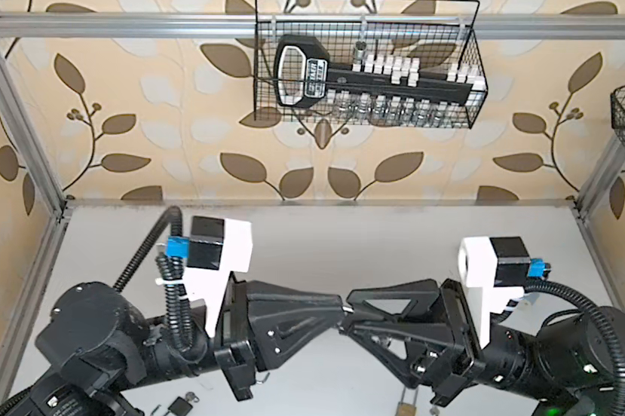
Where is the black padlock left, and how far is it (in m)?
(181, 406), 0.934 m
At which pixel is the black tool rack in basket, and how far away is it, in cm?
(304, 78), 86.6 cm
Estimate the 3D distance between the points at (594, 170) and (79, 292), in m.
1.14
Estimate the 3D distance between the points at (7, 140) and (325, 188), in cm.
65.8
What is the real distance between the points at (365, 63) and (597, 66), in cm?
48.2
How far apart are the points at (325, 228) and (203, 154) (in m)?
0.31
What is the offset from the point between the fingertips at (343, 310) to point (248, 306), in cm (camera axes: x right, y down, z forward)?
-8.0, -0.5, -1.8
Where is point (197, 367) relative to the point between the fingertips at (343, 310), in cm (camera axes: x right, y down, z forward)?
-12.2, 4.6, -1.1
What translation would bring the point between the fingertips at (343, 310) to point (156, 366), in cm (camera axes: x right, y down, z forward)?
-15.6, 4.5, -1.4
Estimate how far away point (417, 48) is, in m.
0.97
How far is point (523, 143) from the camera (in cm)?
113.2
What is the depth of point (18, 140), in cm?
111.7
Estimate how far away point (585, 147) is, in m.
1.15
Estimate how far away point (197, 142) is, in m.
1.14
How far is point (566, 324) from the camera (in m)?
0.45
